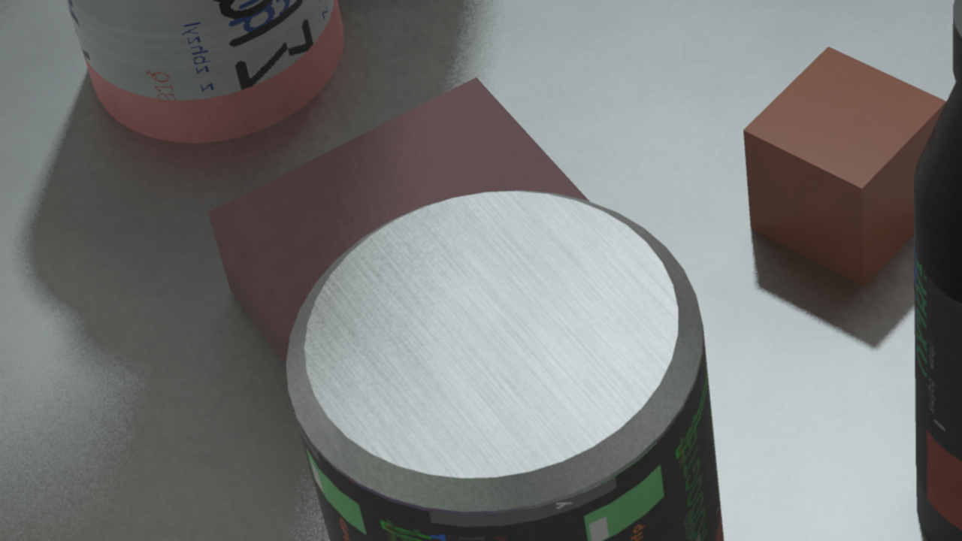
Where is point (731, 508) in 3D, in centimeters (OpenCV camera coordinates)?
(5.4, 5.1, 57.6)

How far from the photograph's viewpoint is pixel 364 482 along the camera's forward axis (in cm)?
45.7

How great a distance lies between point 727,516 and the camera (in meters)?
0.574

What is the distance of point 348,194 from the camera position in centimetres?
61.3

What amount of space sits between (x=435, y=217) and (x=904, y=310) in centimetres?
15.6

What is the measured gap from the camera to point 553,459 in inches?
17.74

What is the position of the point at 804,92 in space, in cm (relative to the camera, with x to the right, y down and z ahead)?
(7.3, -4.0, 61.1)

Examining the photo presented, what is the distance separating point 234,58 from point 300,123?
0.028m

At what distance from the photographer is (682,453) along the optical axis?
46.7cm

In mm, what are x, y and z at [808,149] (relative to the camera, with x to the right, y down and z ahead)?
(73, -27, 599)

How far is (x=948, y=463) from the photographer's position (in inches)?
21.04

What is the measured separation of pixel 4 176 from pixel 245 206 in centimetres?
8.7

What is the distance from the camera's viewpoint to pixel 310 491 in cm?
59.3

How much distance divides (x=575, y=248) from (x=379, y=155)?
14.5 centimetres

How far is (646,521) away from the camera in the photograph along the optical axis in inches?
18.40

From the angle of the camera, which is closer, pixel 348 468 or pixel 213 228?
pixel 348 468

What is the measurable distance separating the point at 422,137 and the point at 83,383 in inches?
3.81

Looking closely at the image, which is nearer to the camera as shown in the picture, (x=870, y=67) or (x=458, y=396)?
(x=458, y=396)

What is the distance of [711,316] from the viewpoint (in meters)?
0.612

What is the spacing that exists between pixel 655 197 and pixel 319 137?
8.7cm

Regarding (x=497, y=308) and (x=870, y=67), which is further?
(x=870, y=67)
